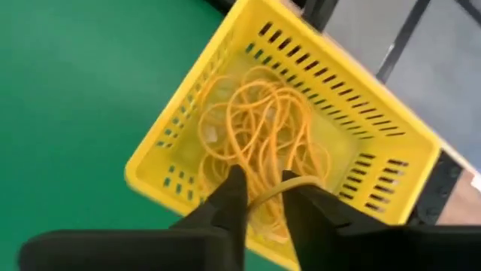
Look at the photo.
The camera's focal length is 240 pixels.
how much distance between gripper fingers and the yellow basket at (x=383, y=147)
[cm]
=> 11.4 centimeters.
